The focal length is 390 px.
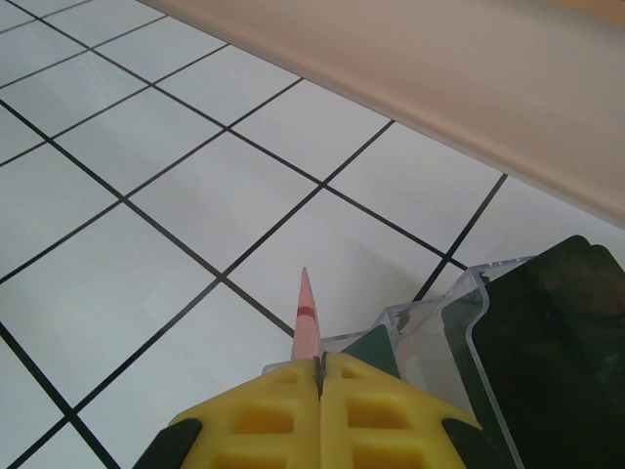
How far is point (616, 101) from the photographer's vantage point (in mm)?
243

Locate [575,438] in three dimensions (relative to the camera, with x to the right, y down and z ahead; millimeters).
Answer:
(69, 52, 100)

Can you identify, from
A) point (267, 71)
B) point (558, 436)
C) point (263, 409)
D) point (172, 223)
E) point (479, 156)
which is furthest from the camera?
point (267, 71)

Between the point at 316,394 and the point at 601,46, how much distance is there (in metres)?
0.279

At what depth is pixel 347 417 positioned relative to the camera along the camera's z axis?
6.5cm

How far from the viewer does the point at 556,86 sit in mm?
259

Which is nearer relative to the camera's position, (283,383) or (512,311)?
(283,383)

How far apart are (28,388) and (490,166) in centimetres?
32.5

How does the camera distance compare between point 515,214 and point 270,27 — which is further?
point 270,27

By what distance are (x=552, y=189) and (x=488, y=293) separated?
0.205 m

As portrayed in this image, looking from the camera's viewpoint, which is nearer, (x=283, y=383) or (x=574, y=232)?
(x=283, y=383)

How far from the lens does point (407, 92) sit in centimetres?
32.8

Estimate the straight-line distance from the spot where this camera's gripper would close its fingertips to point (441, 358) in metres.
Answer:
0.057

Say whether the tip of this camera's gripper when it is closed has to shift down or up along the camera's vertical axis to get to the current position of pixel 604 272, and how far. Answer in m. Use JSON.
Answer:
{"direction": "up", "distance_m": 0.025}

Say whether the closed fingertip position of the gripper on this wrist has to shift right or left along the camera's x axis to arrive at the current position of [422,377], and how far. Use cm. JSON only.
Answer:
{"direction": "right", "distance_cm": 3.5}

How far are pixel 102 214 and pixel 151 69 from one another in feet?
0.590

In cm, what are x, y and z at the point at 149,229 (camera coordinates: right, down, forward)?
(-10.7, -0.6, 25.3)

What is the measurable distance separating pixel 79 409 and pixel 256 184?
17.0 cm

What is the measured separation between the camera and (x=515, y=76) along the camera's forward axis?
272 millimetres

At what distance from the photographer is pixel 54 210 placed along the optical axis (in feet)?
0.857

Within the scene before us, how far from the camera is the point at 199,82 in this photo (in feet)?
1.164

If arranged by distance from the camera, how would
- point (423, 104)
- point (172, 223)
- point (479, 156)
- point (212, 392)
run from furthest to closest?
point (423, 104) > point (479, 156) > point (172, 223) > point (212, 392)

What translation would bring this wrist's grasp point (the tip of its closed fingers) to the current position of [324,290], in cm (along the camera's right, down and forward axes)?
(0.5, -0.4, 13.5)

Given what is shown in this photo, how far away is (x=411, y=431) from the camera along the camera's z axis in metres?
0.061

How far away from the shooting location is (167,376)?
0.646ft

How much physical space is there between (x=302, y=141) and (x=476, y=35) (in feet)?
0.479

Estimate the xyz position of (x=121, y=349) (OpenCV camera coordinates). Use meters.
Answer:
(-0.102, 0.059, 0.205)
